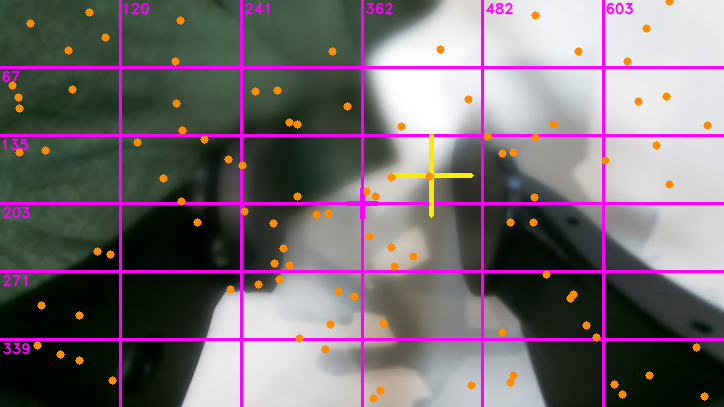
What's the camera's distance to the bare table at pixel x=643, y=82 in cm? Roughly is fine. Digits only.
10

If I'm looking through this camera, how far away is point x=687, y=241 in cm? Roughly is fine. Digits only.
12

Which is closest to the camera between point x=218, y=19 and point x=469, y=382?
point x=218, y=19

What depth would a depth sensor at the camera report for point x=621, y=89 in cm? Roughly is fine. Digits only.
10

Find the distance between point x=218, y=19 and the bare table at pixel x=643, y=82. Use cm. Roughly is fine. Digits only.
12

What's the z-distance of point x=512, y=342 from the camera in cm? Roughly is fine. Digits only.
15

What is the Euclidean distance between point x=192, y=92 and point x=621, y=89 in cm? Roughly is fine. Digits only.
12

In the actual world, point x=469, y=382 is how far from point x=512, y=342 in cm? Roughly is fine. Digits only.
3

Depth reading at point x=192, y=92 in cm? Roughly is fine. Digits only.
11

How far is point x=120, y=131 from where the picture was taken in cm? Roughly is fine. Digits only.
11

